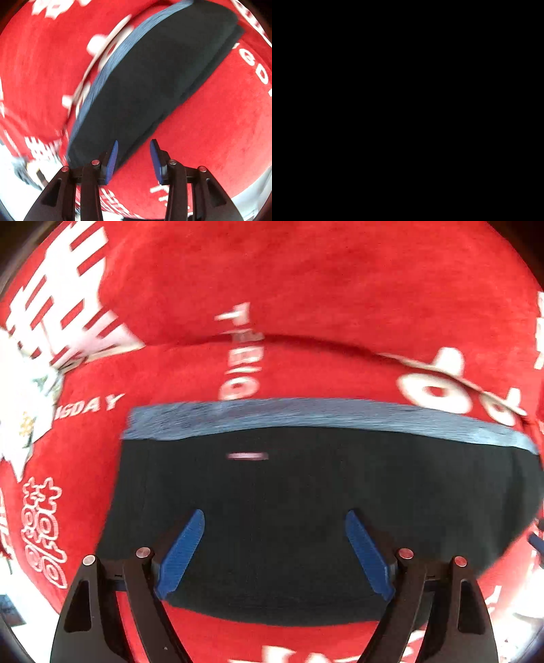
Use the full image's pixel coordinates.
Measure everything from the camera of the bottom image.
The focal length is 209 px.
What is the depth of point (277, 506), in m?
0.159
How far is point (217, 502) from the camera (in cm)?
16.2
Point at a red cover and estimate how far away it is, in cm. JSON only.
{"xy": [323, 289], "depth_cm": 16.6}
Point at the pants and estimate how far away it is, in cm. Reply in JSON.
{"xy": [306, 510], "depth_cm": 15.6}
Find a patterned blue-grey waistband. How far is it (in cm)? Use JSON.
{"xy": [306, 418], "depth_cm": 18.1}
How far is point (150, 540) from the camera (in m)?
0.152
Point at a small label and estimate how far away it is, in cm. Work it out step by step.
Location: (247, 455)
Endpoints: (226, 456), (268, 456)
Size in pixels = 268 - 226 = 42 px
Actual size ≈ 3.5 cm
Distance from the camera = focal length · actual size / size in pixels = 209 · 3.5 / 42 = 17.4 cm
